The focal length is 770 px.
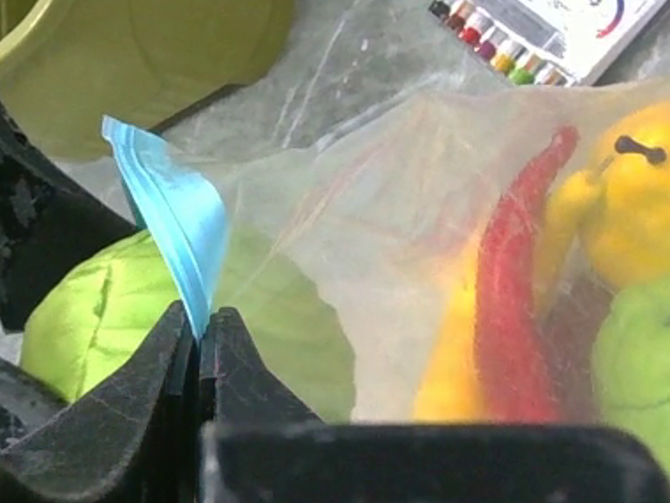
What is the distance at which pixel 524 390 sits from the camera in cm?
27.2

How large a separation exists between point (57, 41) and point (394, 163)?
0.180m

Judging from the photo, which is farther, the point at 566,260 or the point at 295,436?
the point at 566,260

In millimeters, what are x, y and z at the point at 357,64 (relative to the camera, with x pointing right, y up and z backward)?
(11, 105, -433)

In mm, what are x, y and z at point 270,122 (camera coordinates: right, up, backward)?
(-41, 79, -468)

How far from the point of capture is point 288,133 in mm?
459

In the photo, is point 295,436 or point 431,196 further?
point 431,196

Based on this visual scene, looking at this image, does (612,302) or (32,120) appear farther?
(32,120)

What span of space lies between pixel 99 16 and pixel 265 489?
0.359 meters

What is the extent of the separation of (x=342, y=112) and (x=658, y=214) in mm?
208

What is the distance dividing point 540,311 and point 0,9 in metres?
0.491

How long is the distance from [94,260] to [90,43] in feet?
0.673

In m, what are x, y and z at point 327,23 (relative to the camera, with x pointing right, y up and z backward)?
(-0.006, 0.134, -0.449)

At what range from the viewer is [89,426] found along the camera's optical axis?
0.287 ft

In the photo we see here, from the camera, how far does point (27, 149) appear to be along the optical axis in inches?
9.26

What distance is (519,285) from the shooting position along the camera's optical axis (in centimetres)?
28.3

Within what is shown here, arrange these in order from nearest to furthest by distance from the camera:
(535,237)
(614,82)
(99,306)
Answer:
1. (99,306)
2. (535,237)
3. (614,82)

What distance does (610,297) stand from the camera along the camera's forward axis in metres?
0.266

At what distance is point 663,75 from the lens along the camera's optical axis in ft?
1.093

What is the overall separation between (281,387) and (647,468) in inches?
2.68

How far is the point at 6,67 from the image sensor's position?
1.160ft

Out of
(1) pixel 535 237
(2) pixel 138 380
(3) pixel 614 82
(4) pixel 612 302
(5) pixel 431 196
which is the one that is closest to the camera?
(2) pixel 138 380

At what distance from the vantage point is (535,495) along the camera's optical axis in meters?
0.035
